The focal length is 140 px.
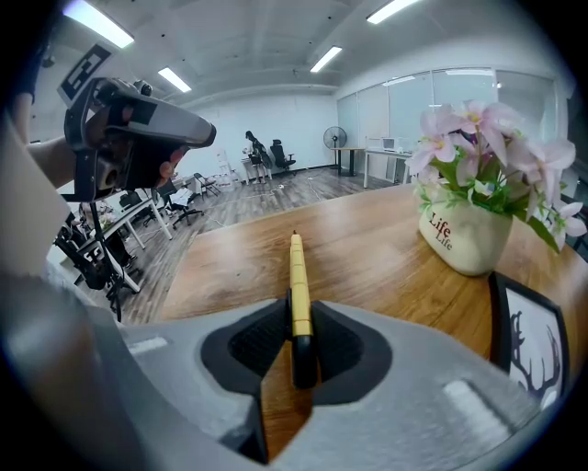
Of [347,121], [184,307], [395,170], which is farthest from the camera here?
[347,121]

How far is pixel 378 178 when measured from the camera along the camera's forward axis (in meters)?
3.341

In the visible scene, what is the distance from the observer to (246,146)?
3.735m

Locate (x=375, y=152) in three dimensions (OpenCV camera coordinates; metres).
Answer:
(1.413, -1.434, 2.097)

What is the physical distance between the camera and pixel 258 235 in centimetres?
23.5

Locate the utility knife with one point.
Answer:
(296,263)

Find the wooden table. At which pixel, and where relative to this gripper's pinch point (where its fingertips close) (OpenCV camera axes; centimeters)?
(386, 254), offset (11.9, -2.5, 4.8)

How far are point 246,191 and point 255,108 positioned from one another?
276.1 centimetres

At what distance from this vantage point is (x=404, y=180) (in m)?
1.740

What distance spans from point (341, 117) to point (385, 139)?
272.9cm

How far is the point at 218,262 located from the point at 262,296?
9.9 cm

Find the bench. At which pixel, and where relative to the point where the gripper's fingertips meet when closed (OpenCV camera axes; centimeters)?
(367, 247), offset (10.1, -3.2, 6.4)

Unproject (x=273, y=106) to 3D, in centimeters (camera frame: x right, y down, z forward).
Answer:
(-72.6, -393.4, 343.4)

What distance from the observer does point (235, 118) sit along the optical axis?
3370mm

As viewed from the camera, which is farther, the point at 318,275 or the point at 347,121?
the point at 347,121

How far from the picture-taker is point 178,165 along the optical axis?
11.361 ft

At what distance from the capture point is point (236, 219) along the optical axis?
2.139m

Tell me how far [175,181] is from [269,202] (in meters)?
3.108

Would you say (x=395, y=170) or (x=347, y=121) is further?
(x=347, y=121)

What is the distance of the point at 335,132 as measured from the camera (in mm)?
4010
